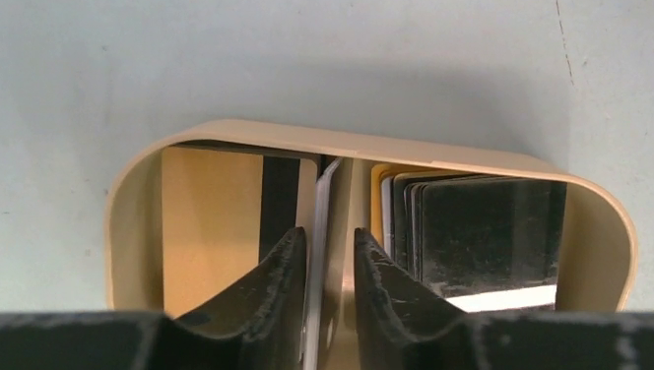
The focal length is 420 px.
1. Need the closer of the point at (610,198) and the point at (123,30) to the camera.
the point at (610,198)
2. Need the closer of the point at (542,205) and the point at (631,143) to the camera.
the point at (542,205)
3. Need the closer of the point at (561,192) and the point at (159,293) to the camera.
the point at (561,192)
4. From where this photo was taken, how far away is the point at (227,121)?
17.1 cm
